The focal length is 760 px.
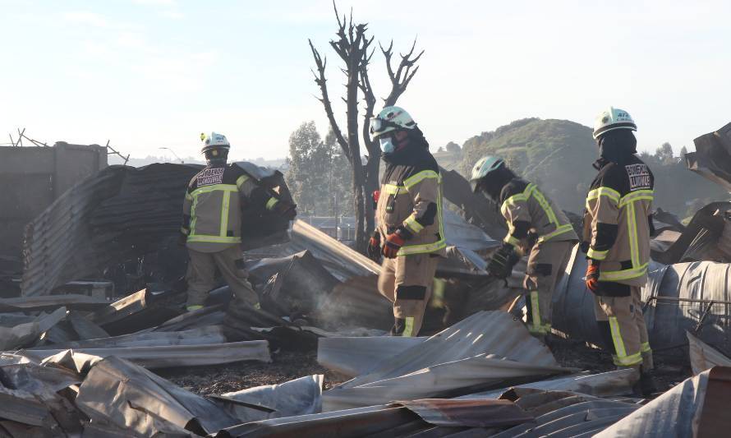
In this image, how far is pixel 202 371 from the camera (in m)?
5.58

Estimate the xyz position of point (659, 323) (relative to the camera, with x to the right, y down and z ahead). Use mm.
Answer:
(2420, 860, 6297)

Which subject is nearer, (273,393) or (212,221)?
(273,393)

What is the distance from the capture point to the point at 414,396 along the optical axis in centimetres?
407

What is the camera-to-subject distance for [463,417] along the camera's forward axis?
300cm

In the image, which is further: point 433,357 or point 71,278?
point 71,278

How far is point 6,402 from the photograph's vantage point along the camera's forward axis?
3385 mm

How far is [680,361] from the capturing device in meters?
6.00

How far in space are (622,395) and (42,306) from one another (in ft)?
18.5

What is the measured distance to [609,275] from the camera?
16.8 ft

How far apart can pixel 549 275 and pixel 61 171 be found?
22.6 feet

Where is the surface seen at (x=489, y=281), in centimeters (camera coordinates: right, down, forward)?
(115, 58, 710)

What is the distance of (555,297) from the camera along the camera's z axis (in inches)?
280

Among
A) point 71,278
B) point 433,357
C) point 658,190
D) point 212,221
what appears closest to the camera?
point 433,357

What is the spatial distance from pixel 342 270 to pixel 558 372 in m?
4.44

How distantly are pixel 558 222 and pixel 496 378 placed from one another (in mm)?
2459

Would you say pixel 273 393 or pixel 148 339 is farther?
pixel 148 339

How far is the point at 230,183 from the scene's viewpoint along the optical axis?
7191mm

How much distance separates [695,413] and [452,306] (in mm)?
4825

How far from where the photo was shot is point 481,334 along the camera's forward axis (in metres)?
5.29

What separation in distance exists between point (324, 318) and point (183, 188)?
97.3 inches

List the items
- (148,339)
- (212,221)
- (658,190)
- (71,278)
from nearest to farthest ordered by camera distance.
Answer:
(148,339) → (212,221) → (71,278) → (658,190)

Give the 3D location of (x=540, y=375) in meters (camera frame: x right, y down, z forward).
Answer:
(1.07, 0.96, 4.66)
